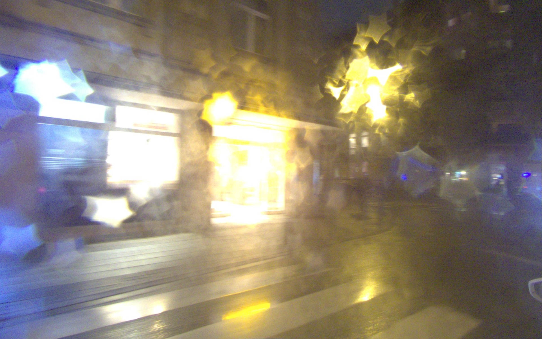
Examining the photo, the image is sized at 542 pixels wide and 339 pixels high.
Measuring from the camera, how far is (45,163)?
18.8ft

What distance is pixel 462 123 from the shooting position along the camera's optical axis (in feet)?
82.2

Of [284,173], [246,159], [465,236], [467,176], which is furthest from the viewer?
[467,176]

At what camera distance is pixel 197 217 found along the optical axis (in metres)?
7.52

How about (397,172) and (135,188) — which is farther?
(397,172)

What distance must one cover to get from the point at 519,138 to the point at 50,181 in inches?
1202

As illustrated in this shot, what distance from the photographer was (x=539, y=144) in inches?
1119

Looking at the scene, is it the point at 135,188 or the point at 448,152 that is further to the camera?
the point at 448,152

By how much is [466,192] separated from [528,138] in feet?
27.2

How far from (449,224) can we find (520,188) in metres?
21.4

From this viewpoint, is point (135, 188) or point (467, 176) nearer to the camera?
point (135, 188)

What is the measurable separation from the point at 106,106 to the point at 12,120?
165 cm

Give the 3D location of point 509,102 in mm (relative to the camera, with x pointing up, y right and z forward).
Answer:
(5702, 20284, 23889)

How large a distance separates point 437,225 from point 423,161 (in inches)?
871

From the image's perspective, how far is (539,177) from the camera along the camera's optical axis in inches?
1110

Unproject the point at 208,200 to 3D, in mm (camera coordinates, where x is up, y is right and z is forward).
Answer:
(-768, -1788, 7718)

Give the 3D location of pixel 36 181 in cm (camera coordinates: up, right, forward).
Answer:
(-19, -479, 562)

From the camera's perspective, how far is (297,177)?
9571 mm

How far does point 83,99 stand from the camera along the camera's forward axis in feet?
19.8

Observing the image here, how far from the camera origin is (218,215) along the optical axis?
855 cm

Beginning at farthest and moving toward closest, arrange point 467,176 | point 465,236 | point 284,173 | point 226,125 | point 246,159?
point 467,176 → point 246,159 → point 284,173 → point 226,125 → point 465,236

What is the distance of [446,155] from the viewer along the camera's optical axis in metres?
26.3

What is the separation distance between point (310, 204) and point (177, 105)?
215 inches
